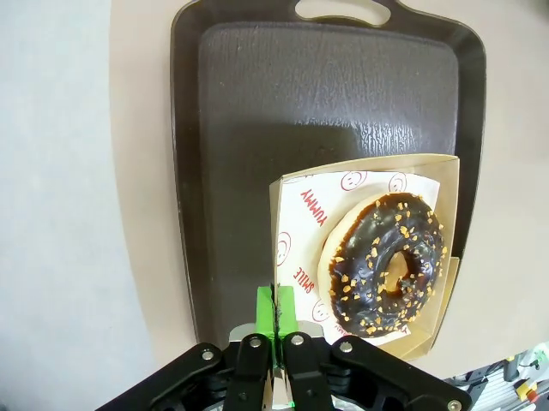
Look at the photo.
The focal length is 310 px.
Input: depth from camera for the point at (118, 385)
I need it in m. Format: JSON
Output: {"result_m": 0.376}
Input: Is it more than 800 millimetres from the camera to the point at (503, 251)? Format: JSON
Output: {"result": false}
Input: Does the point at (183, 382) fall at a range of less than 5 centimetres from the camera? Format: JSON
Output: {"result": false}
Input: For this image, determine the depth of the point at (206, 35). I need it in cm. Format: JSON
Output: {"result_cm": 23.7}
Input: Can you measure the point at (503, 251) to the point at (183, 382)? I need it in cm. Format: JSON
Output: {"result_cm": 40.7}
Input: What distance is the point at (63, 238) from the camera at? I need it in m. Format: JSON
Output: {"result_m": 0.297}
